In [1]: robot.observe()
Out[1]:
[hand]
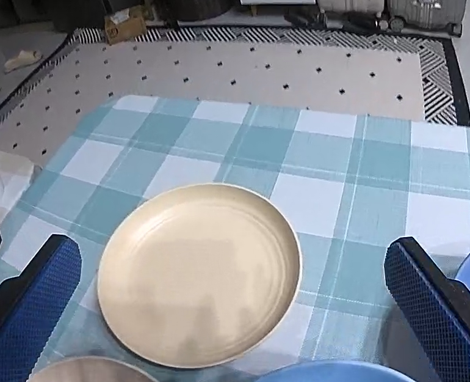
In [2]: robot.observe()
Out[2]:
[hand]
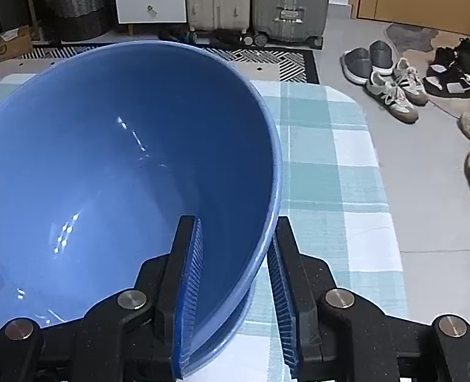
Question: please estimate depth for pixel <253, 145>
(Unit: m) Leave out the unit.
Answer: 0.153

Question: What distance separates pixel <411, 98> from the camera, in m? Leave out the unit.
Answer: 1.489

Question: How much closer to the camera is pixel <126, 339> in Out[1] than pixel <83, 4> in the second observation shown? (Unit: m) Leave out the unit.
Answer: 1.405

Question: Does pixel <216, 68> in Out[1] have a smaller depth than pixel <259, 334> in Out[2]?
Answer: no

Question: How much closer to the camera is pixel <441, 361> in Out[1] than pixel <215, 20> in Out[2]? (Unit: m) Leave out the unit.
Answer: 1.705

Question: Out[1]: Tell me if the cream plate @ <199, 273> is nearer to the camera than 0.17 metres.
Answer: no

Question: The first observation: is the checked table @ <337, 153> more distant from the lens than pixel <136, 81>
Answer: no

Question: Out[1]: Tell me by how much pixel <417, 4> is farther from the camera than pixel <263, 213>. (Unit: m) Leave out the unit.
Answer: 0.946

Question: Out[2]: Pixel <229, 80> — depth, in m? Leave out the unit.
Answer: 0.161

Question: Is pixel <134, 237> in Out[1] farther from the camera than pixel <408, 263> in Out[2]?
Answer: no

